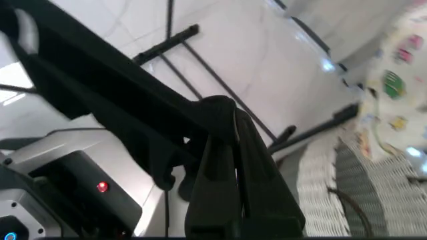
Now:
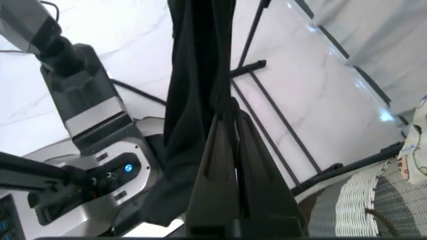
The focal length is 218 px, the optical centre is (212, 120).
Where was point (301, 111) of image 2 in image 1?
[247, 77]
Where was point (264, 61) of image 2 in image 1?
[196, 26]
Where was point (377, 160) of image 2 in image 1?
[332, 125]
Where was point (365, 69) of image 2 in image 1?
[303, 18]
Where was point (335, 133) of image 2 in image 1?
[284, 94]
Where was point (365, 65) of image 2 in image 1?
[302, 14]
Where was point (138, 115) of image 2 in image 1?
[50, 124]
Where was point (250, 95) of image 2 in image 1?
[188, 69]
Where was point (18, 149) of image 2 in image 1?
out of view
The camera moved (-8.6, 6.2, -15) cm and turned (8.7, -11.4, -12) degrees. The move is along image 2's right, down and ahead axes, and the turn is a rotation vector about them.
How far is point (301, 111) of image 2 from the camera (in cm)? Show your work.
Match in image 1: (247, 77)
Lens distortion: small
Without the rotation = (247, 77) rotated by (-8.7, 11.4, 12) degrees = (298, 122)
Disparity in y = 122 - 111 = 11 px
Pixels from centre = 122 - 120 = 2 px
Depth = (focal length * move down - pixels from centre * move ahead) / disparity = (218 * 6.2 - 2 * (-15)) / 11 = (1351.6 - (-30)) / 11 = 1381.6 / 11 = 125.6 cm
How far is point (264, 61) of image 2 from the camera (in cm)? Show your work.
Match in image 1: (196, 26)
Lens distortion: small
Without the rotation = (196, 26) rotated by (-8.7, 11.4, 12) degrees = (255, 65)
Disparity in x = 255 - 264 = -9 px, too small to triangulate
Depth ~ 131.7 cm
